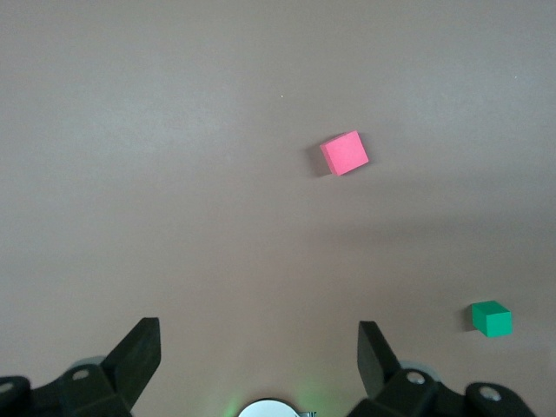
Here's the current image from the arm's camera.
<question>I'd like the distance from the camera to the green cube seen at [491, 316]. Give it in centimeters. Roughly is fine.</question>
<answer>Approximately 65 cm.</answer>
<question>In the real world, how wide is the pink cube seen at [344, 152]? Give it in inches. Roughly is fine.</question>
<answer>Around 3 in, I'd say.</answer>
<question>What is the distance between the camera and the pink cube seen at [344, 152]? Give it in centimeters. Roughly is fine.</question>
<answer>58 cm from the camera.</answer>
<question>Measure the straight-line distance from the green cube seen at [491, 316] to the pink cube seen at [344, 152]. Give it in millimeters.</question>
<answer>About 439 mm apart.</answer>
